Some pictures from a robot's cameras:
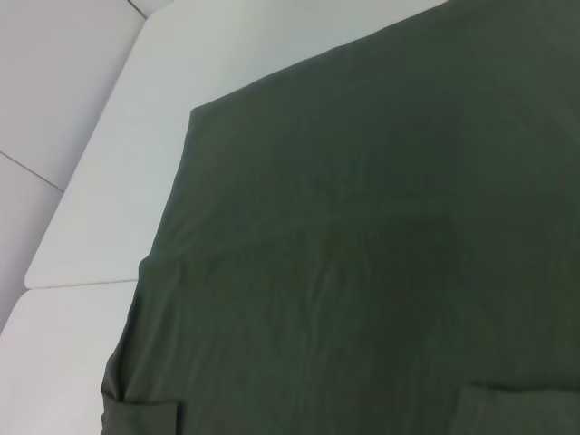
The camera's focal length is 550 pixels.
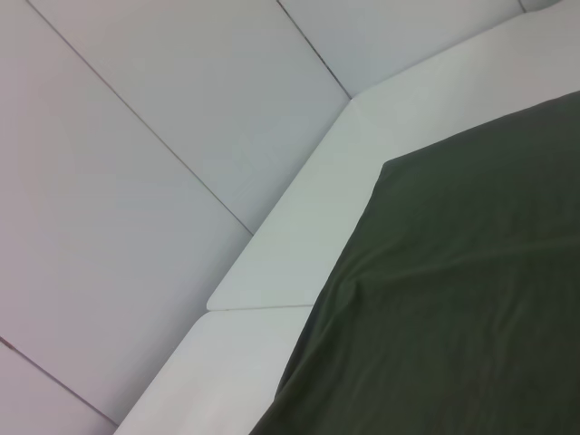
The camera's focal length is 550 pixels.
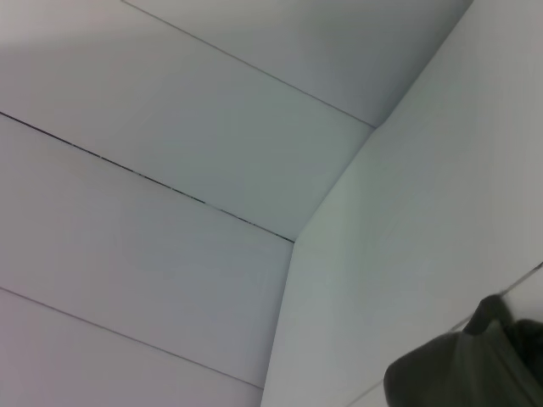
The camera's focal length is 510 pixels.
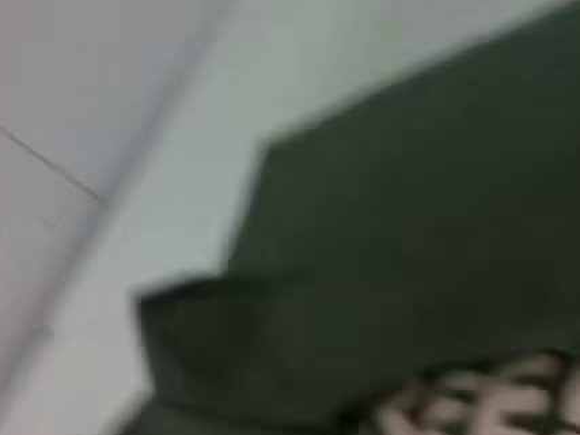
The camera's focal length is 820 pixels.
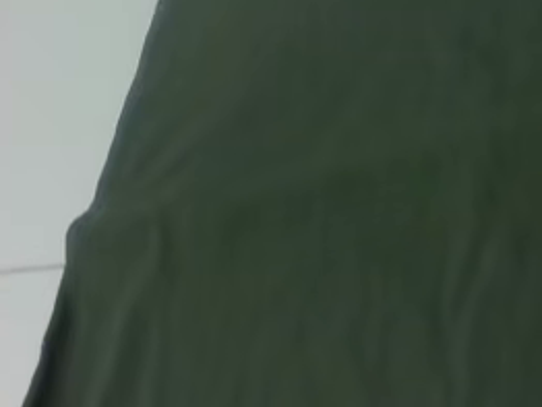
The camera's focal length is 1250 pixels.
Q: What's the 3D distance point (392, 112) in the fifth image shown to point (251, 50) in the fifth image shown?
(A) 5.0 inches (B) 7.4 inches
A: (A) 5.0 inches
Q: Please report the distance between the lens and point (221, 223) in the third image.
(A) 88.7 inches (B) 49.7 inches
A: (B) 49.7 inches
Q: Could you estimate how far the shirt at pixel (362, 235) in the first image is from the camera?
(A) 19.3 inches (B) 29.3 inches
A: (A) 19.3 inches
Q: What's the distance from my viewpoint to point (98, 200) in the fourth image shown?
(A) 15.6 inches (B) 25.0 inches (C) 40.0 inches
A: (C) 40.0 inches
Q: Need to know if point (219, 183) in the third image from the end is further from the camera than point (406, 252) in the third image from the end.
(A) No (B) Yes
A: (B) Yes
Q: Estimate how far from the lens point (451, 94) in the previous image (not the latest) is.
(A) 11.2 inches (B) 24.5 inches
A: (B) 24.5 inches
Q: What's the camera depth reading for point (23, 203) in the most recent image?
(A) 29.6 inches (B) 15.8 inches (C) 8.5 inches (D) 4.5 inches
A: (A) 29.6 inches
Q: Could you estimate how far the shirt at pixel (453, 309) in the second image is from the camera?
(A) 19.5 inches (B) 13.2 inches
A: (A) 19.5 inches
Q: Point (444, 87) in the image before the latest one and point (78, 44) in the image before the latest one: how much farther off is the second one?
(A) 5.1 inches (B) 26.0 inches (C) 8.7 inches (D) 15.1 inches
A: (D) 15.1 inches
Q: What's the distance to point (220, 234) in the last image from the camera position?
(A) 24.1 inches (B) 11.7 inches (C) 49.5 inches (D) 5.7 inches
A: (A) 24.1 inches
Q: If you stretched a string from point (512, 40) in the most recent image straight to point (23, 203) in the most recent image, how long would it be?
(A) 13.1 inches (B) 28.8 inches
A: (A) 13.1 inches
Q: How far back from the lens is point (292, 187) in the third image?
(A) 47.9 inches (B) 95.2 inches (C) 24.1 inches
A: (A) 47.9 inches
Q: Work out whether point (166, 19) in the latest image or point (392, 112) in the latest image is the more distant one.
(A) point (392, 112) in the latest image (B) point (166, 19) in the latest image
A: (B) point (166, 19) in the latest image
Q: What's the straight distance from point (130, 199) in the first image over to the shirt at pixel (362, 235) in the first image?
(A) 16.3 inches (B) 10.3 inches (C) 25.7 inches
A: (A) 16.3 inches
